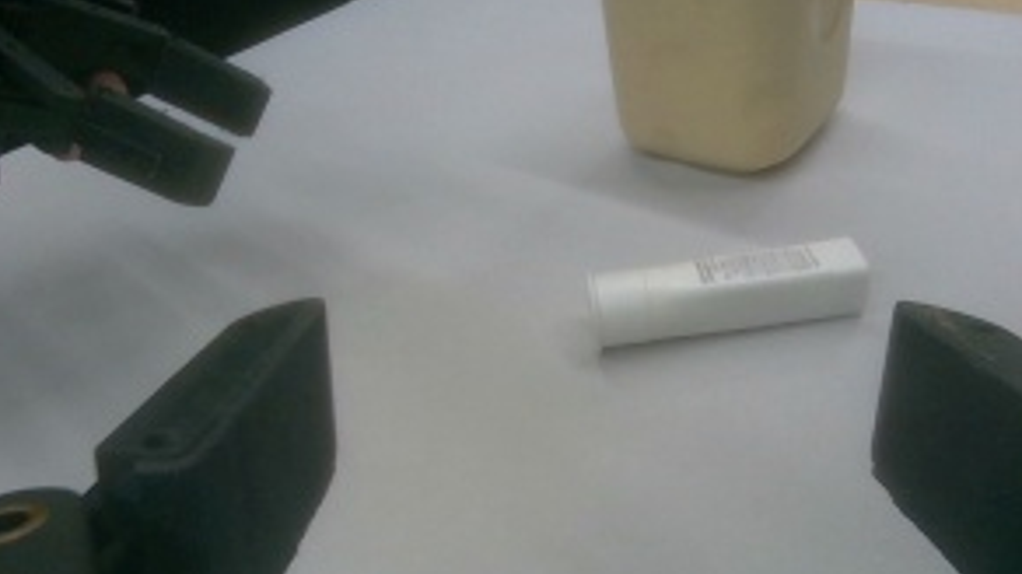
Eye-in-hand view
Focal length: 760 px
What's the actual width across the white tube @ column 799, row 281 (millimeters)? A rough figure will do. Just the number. 23
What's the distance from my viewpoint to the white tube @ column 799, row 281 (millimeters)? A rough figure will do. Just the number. 240
